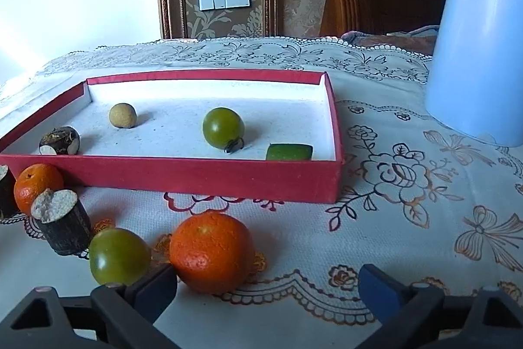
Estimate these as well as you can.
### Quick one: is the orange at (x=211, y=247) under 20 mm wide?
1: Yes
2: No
2

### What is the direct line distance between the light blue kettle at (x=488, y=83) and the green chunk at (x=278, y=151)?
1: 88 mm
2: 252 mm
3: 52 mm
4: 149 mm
2

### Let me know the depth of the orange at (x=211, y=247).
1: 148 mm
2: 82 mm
1

